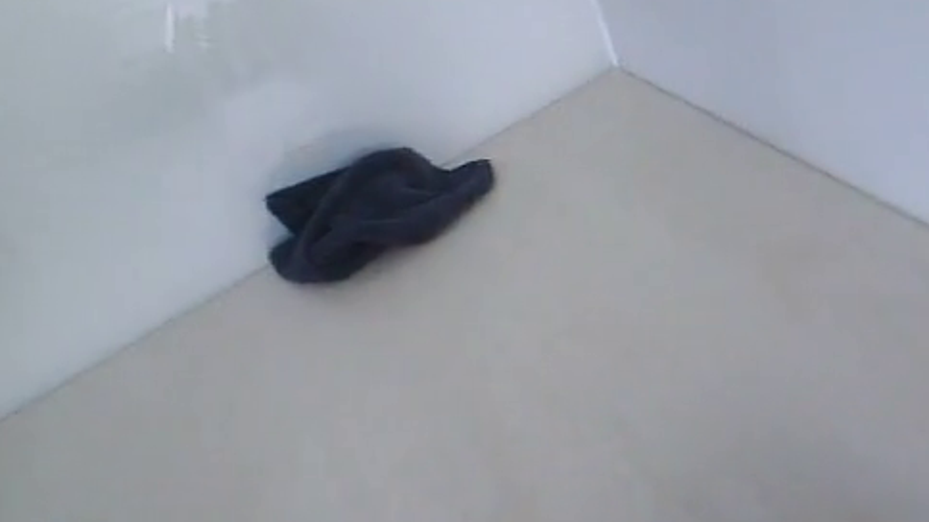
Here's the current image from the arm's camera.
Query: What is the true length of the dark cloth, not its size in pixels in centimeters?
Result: 21.4
